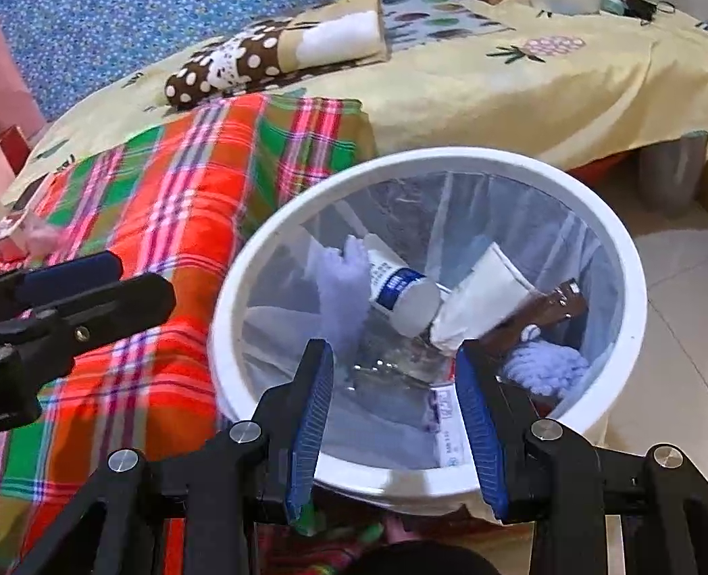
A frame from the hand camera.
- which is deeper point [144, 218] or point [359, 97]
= point [359, 97]
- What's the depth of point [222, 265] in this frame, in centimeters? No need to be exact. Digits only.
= 29
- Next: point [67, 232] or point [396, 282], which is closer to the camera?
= point [396, 282]
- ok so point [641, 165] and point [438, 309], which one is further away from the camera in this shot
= point [641, 165]
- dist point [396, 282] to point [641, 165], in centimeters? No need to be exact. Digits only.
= 84
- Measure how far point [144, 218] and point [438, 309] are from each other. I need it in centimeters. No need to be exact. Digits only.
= 26
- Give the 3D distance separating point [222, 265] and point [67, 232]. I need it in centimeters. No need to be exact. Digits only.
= 24
